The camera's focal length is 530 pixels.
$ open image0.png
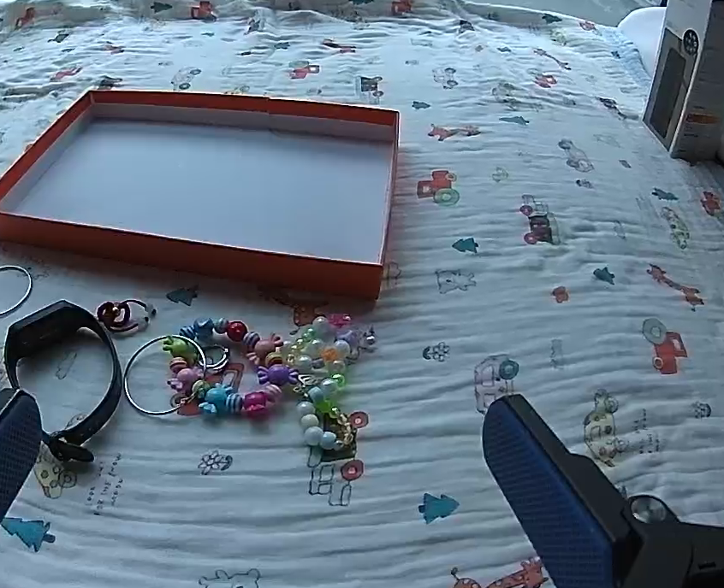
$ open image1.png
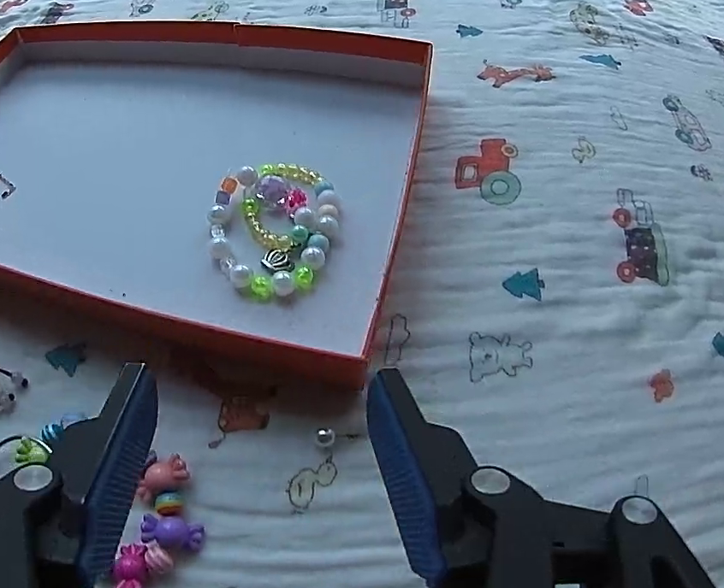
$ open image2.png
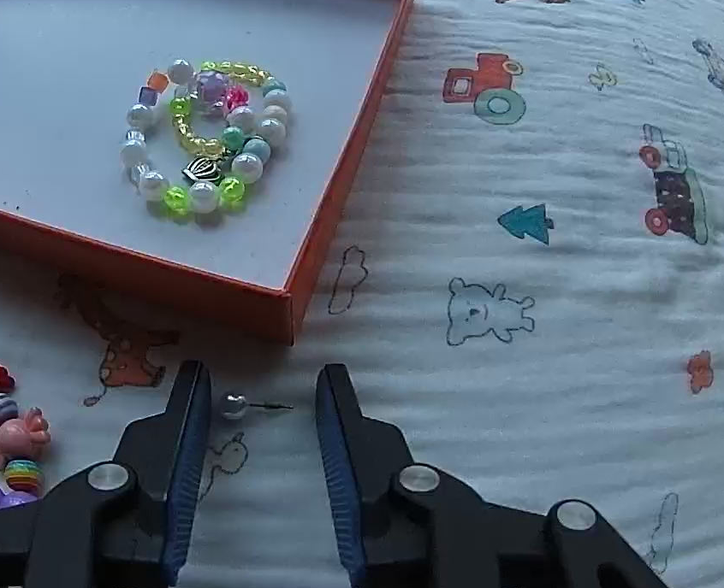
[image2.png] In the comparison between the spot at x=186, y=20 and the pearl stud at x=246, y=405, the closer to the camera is the pearl stud at x=246, y=405.
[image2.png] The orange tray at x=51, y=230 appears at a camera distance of 0.116 metres.
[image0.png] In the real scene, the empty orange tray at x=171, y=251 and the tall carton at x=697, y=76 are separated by 0.514 metres, point to point.
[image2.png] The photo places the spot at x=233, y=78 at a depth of 0.182 metres.
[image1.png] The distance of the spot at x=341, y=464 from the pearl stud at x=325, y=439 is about 0.011 metres.
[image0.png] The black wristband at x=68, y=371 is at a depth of 0.272 metres.
